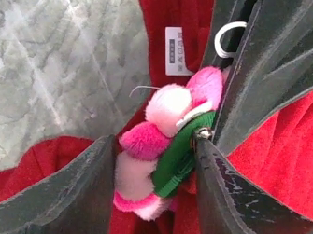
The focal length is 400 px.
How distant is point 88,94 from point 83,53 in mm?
20

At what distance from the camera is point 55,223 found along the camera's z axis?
0.245ft

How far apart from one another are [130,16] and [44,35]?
0.045 meters

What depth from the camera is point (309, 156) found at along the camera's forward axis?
11.05 inches

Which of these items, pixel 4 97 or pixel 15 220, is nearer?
pixel 15 220

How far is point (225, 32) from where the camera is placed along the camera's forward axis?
137 mm

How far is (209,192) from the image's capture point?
0.098 meters

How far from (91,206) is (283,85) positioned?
0.294 ft

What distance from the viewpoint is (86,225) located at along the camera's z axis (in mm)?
100

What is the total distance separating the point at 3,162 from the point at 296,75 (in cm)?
13.2

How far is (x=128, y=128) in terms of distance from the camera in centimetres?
20.5

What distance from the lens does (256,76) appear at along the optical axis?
5.40 inches

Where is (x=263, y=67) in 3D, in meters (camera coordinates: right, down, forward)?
(0.036, -0.017, 0.134)

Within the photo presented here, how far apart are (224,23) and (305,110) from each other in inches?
4.63

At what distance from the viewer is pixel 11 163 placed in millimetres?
185

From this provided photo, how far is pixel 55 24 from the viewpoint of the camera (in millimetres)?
185

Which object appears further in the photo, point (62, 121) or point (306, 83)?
point (62, 121)

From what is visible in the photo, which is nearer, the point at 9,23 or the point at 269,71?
the point at 269,71

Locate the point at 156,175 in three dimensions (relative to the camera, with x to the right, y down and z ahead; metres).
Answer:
(0.000, 0.021, 0.146)

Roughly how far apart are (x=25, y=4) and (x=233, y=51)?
0.313ft

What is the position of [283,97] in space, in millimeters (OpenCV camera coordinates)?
(51, -8, 158)

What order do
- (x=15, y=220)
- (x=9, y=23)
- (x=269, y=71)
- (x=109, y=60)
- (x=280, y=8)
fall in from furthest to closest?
(x=109, y=60) > (x=9, y=23) > (x=269, y=71) > (x=280, y=8) > (x=15, y=220)

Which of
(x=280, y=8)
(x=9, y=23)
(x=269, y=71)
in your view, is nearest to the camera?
(x=280, y=8)
